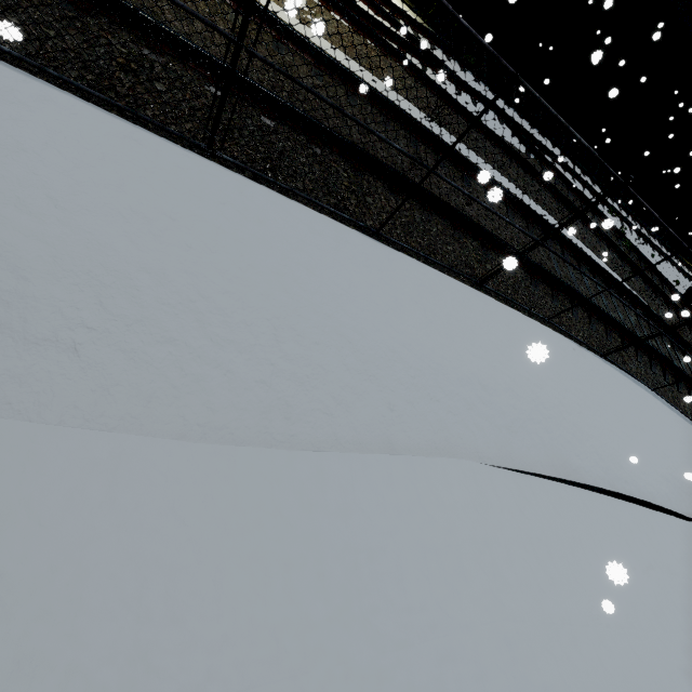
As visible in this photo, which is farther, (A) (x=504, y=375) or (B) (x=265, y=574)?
(A) (x=504, y=375)

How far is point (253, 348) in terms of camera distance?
2836mm

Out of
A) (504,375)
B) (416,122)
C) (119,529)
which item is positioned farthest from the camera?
(416,122)

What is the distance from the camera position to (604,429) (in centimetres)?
571

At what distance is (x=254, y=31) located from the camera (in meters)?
4.96

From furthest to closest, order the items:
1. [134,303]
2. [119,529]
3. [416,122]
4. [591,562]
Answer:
[416,122] → [591,562] → [134,303] → [119,529]

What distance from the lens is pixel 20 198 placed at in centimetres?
238

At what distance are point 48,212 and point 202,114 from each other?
2.00 metres

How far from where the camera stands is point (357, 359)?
3.40 metres

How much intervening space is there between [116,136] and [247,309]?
6.32ft

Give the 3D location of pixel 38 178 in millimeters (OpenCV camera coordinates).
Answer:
(-2221, -1206, 2498)

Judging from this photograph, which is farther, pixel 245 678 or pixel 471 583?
pixel 471 583

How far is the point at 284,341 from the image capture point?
3.02 m

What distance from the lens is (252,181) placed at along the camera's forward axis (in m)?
3.74

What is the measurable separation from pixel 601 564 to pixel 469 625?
2.24 metres

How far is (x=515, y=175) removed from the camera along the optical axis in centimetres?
950

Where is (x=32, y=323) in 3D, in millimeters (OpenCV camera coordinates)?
(-1947, -138, 2152)

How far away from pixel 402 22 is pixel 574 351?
1009 cm

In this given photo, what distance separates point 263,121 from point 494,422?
4.55m

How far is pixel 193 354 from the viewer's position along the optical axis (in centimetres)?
259

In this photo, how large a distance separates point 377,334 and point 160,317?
81.0 inches

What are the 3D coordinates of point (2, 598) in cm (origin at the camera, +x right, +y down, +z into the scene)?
(-147, 108, 148)

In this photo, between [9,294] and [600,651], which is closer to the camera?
[9,294]
